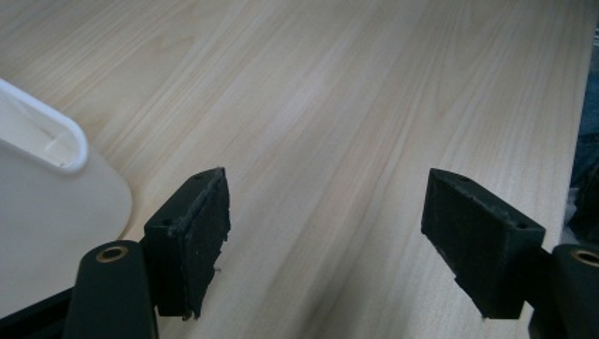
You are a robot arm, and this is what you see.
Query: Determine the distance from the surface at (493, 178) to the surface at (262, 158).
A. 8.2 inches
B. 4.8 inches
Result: B
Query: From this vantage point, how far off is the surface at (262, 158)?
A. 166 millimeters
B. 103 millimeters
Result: A
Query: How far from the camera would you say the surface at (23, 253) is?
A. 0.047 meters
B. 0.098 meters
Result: B
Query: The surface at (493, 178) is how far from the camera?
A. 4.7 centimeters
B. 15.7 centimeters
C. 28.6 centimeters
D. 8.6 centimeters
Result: B
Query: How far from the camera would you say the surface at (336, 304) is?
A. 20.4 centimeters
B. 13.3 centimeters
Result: B
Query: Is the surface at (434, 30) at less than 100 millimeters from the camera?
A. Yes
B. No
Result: B
